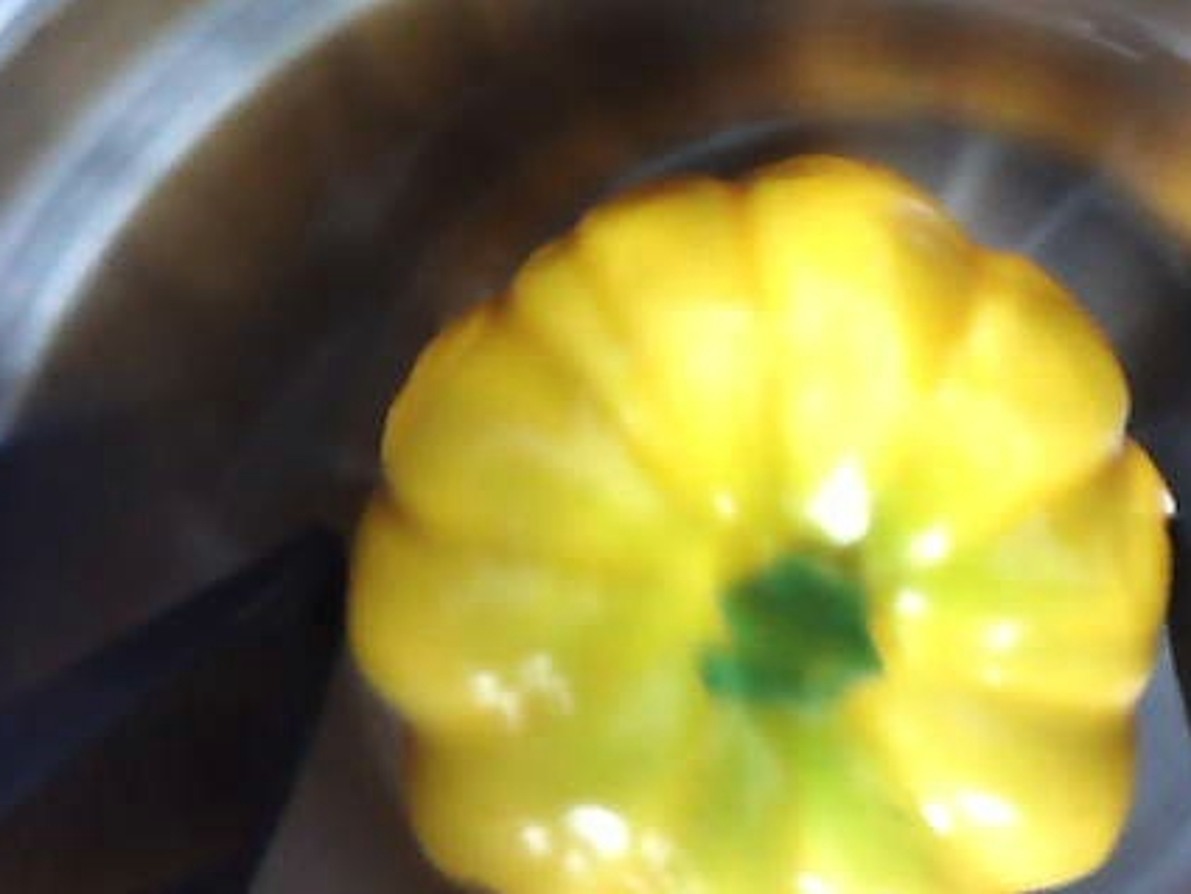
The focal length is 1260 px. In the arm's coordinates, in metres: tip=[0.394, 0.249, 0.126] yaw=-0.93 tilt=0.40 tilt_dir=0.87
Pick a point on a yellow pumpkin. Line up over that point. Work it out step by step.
Yellow pumpkin: pixel (760, 435)
Spot straight below the gripper: (764, 565)
Error right in the image ~ 0.002 m
Error up in the image ~ 0.016 m
Image right, in the arm's axes = (cos(yaw), sin(yaw)) = (cos(-0.93), sin(-0.93)) = (0.598, -0.802)
Image up, in the arm's axes = (-sin(yaw), cos(yaw)) = (0.802, 0.598)
Move = error right * image right + error up * image up = 0.002 * (0.598, -0.802) + 0.016 * (0.802, 0.598) = (0.014, 0.008) m
New position = tip + move = (0.394, 0.249) + (0.014, 0.008) = (0.408, 0.257) m
Length of the move = sqrt(0.014**2 + 0.008**2) = 0.016 m
Already lined up (within 0.02 m)? 0.016 < 0.02, so yes
